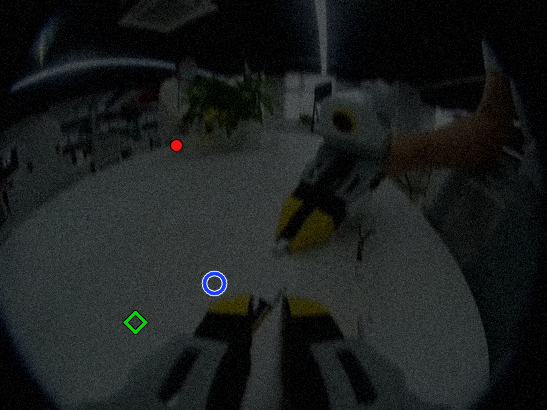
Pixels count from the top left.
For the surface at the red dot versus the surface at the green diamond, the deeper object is the surface at the red dot.
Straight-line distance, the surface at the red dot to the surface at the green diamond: 26.1 inches.
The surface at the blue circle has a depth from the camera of 5.4 inches.
